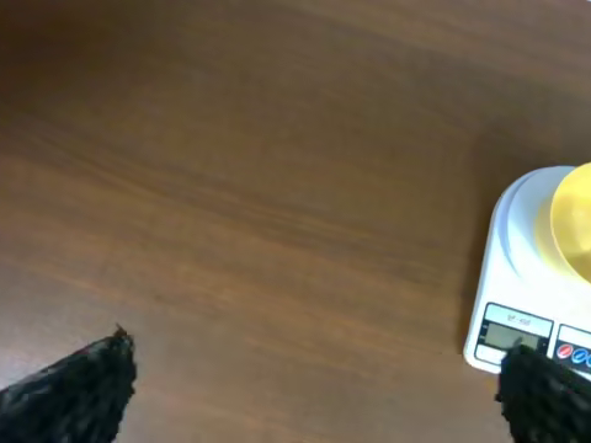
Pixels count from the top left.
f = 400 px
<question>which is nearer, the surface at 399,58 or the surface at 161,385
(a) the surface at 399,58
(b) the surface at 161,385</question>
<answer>(b) the surface at 161,385</answer>
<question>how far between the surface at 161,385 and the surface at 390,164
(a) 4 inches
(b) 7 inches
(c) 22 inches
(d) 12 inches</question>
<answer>(d) 12 inches</answer>
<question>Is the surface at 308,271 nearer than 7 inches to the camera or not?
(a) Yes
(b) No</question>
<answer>(b) No</answer>
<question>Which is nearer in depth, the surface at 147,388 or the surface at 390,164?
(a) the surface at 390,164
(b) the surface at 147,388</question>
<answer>(b) the surface at 147,388</answer>
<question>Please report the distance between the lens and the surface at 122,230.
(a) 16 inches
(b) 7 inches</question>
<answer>(a) 16 inches</answer>
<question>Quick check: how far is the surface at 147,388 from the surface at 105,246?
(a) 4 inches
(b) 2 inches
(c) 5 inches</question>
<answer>(c) 5 inches</answer>
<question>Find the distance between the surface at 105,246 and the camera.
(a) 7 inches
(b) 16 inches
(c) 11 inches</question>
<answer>(b) 16 inches</answer>
